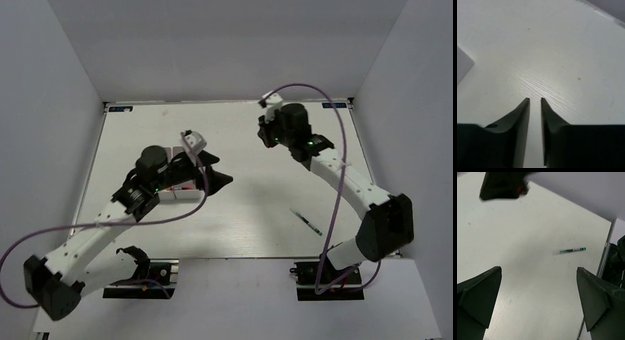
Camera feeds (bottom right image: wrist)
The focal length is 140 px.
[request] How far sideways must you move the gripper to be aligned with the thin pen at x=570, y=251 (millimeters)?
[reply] right by 102 mm
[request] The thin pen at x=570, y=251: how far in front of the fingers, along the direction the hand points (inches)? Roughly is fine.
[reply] approximately 10 in
